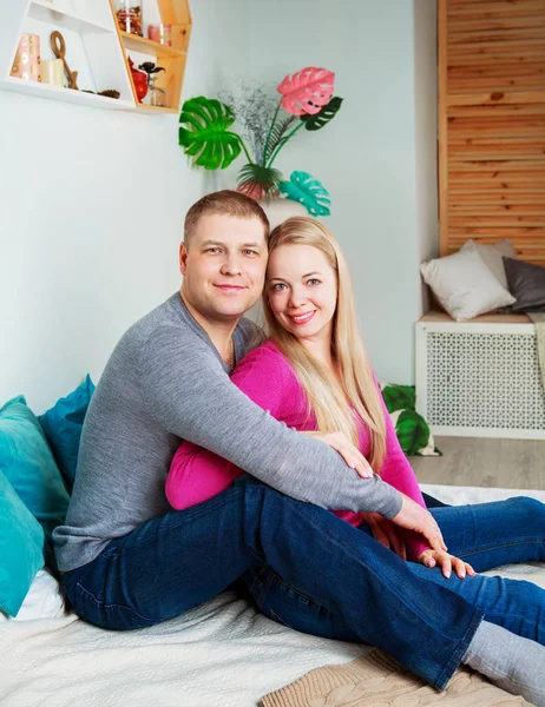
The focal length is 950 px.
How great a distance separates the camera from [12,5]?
2.23 m

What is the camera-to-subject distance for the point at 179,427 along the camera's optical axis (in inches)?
70.7

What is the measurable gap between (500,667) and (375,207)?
10.0 ft

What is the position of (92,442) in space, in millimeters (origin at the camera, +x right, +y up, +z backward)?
(-366, -181, -1939)

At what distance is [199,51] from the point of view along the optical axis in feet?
12.6

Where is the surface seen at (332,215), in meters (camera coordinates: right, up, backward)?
(0.28, 0.65, -4.50)

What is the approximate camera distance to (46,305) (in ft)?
8.70

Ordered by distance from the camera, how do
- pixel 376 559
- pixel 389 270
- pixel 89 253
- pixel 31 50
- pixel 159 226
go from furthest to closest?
pixel 389 270, pixel 159 226, pixel 89 253, pixel 31 50, pixel 376 559

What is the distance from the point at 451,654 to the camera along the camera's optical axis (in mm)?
1644

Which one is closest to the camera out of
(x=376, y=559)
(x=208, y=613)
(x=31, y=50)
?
(x=376, y=559)

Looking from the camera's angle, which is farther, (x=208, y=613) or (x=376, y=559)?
(x=208, y=613)

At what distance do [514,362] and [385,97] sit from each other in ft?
4.43

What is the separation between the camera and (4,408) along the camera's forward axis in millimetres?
2389

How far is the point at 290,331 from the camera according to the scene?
2107 millimetres

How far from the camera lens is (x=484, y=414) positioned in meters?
4.50

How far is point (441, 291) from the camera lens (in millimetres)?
4566

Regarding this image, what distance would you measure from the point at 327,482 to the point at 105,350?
4.85 ft

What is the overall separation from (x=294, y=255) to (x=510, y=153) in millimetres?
3196

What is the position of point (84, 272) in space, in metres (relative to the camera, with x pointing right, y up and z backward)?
(-0.57, 0.24, -2.89)

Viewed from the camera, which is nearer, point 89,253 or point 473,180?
point 89,253

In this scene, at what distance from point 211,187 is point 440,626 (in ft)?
9.07

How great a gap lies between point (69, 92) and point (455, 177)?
2844 millimetres

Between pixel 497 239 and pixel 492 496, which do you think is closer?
pixel 492 496
